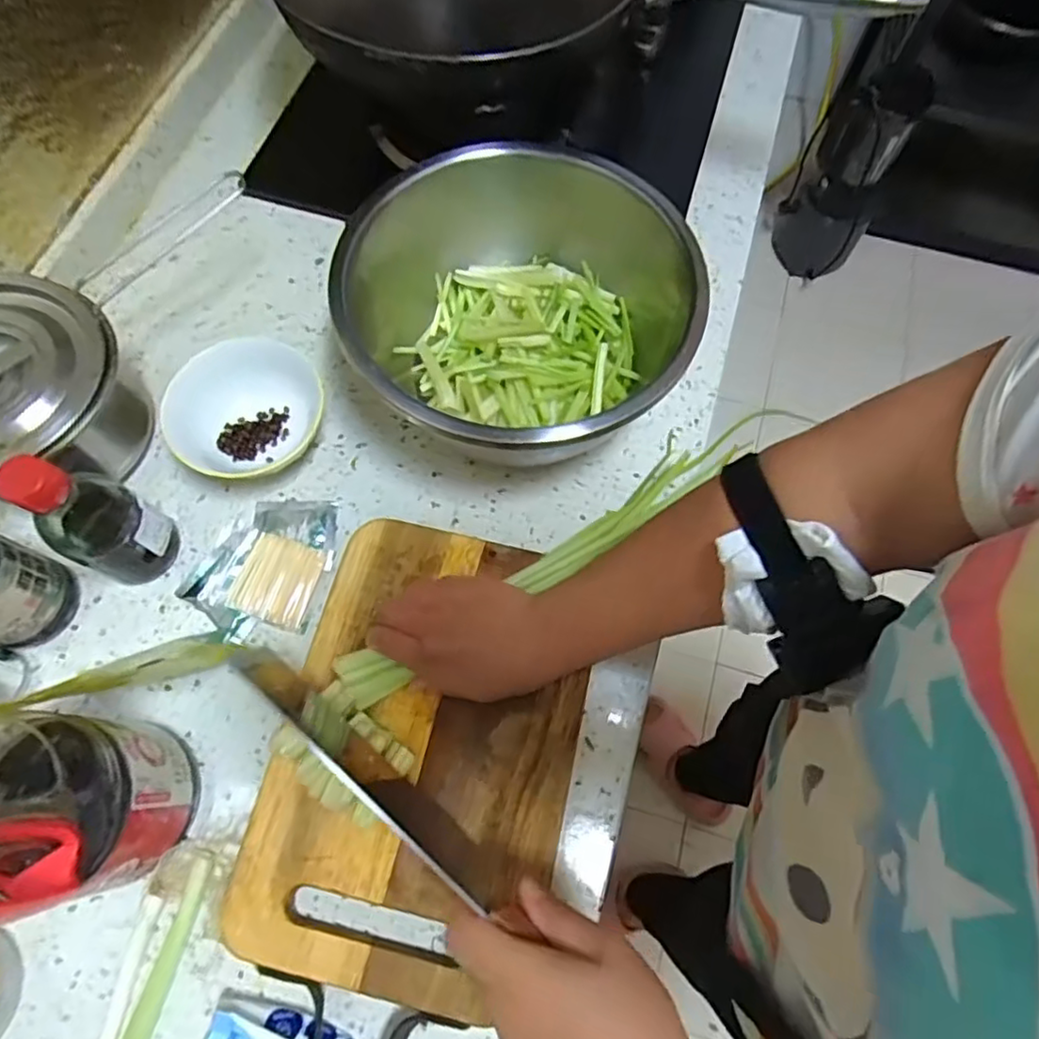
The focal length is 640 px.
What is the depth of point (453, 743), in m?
0.432
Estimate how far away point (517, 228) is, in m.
0.462
